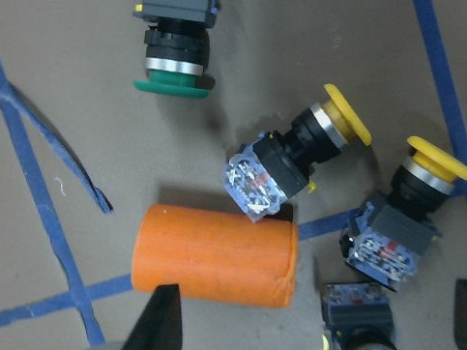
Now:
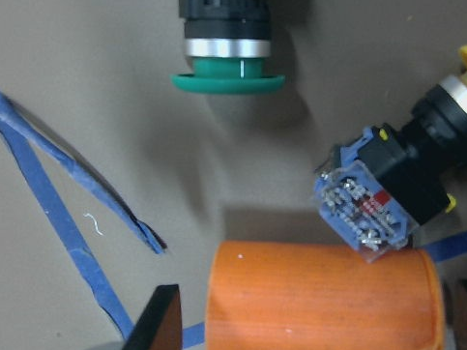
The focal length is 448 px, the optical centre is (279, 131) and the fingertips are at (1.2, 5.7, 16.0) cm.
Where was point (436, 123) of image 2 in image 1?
[302, 130]
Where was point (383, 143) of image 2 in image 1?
[269, 141]
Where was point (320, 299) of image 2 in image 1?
[215, 241]
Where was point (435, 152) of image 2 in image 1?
[301, 149]
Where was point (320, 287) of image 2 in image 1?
[216, 234]
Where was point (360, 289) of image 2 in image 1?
[243, 238]
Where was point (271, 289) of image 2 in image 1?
[182, 232]
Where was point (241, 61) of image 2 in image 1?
[181, 75]
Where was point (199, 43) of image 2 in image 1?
[155, 61]
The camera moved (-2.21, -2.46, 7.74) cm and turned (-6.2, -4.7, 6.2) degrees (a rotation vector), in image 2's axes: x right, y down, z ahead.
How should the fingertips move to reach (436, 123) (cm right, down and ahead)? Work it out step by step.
In image 1: (302, 130)
Lens distortion: small
Without the rotation = (302, 130) rotated by (6.2, 4.7, -6.2) degrees = (336, 77)
Shift in x = 336 − 436 = -100 px
Pixels from centre = 336 − 279 = 57 px
Depth = (focal length × move right − pixels from centre × move ahead) / shift = (448 × (-2.21) − 57 × 7.74) / (-100) = (-990.08 − 441.18) / (-100) = -1431.26 / (-100) = 14.3 cm
Right of the camera = (x − centre x) × depth / focal length = (436 − 279) × 14.3 / 448 = 5.0 cm
Down from the camera = (y − centre y) × depth / focal length = (123 − 131) × 14.3 / 448 = -0.3 cm
From the fingertips = (right, down, depth) − fingertips = (5.0, -0.3, 14.3) − (1.2, 5.7, 16.0) = (3.8, -6.0, -1.7) cm
If I closed now, would that point be between the fingertips? no
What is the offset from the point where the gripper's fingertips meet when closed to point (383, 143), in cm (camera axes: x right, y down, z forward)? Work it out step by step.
In image 1: (269, 141)
Lens distortion: small
Without the rotation = (269, 141) rotated by (6.2, 4.7, -6.2) degrees = (304, 92)
Shift in x = 304 − 383 = -79 px
Pixels from centre = 304 − 279 = 25 px
Depth = (focal length × move right − pixels from centre × move ahead) / shift = (448 × (-2.21) − 25 × 7.74) / (-79) = (-990.08 − 193.5) / (-79) = -1183.58 / (-79) = 15.0 cm
Right of the camera = (x − centre x) × depth / focal length = (383 − 279) × 15.0 / 448 = 3.5 cm
Down from the camera = (y − centre y) × depth / focal length = (143 − 131) × 15.0 / 448 = 0.4 cm
From the fingertips = (right, down, depth) − fingertips = (3.5, 0.4, 15.0) − (1.2, 5.7, 16.0) = (2.3, -5.3, -1.0) cm
If I closed now, would that point be between the fingertips? no
